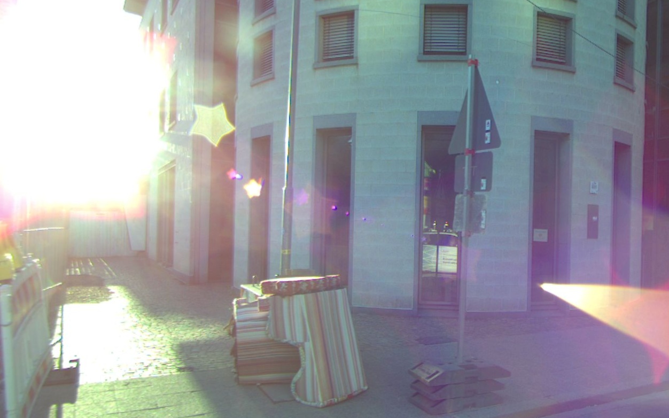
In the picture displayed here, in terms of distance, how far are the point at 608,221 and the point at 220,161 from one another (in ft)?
36.3

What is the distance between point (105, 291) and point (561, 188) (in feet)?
30.9

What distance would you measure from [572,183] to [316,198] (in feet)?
15.1

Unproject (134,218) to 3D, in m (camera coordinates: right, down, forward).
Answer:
(-8.82, 0.42, 24.69)

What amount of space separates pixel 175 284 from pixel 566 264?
9.01m

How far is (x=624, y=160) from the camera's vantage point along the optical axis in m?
9.86

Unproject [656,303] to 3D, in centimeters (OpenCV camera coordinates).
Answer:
(637, 179, 972)

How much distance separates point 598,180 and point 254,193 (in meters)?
6.71

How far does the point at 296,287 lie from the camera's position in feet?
15.2

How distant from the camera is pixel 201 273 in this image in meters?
14.3

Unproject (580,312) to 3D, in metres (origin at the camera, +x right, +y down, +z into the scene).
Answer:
(4.25, 1.72, 8.65)

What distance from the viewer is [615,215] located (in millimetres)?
9928

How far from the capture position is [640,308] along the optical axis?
913cm

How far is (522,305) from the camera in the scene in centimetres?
862

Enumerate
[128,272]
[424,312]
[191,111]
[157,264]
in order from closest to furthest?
[424,312], [191,111], [128,272], [157,264]

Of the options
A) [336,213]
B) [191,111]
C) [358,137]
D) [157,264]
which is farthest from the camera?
[336,213]

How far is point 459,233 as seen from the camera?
457cm

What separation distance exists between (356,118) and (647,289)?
26.2 ft

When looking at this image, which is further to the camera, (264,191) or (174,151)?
(174,151)

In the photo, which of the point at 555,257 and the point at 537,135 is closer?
the point at 555,257

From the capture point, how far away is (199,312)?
28.4 ft

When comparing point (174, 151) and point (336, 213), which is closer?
point (174, 151)

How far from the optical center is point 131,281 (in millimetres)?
13898
